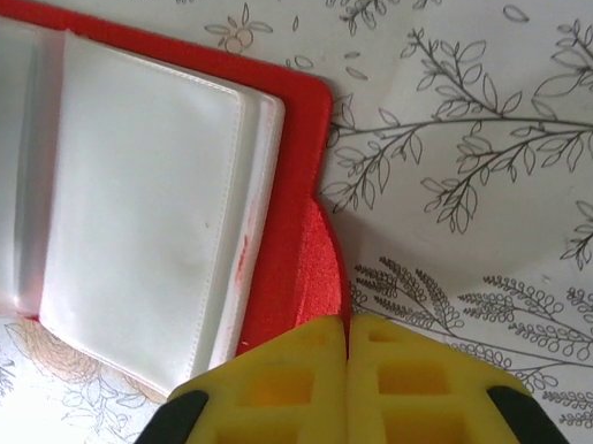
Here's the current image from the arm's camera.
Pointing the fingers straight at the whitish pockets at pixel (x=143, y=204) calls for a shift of 0.057 metres left and 0.008 metres up.
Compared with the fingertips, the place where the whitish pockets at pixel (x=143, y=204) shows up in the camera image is higher.
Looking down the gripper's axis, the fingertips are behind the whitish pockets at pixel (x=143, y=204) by 0.042 metres.
